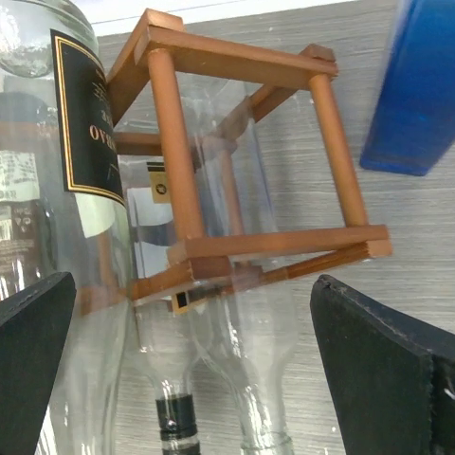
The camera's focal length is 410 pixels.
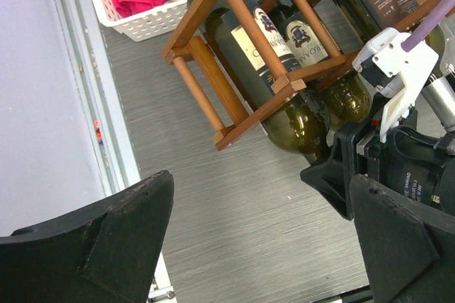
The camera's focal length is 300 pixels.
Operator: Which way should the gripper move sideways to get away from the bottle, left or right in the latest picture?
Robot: Left
